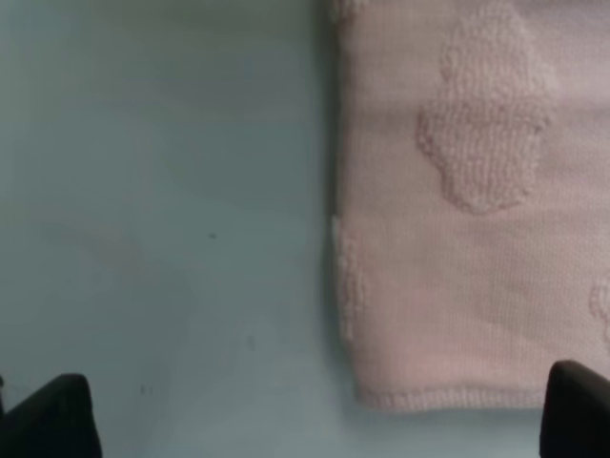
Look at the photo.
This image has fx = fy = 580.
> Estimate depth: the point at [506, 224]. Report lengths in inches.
6.2 inches.
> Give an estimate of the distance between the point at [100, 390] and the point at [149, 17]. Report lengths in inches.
4.3 inches.
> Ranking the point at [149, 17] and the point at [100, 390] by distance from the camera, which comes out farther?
The point at [100, 390].
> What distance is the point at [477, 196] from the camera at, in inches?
6.0 inches.
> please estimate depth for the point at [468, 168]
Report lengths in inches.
5.9 inches.
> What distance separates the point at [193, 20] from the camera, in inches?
5.8 inches.
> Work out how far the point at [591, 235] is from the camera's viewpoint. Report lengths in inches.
6.2 inches.
